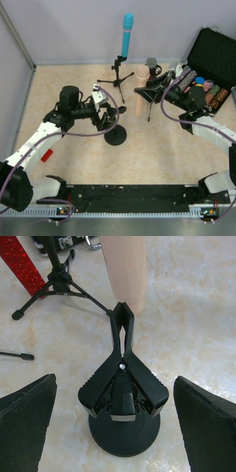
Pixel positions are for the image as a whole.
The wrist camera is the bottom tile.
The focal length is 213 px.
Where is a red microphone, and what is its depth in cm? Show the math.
Position in the image: (15, 261)
Opposite edges: (8, 266), (26, 252)
Size in pixels = √((26 − 8)² + (266 − 252)²) = 23 px
Actual size ≈ 3.8 cm
Depth = focal length × actual size ÷ size in pixels = 213 × 3.8 ÷ 23 = 35.2 cm
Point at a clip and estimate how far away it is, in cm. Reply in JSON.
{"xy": [140, 378], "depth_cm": 12.3}
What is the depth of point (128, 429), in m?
0.310
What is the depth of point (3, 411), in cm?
8.4
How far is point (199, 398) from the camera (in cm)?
10.3
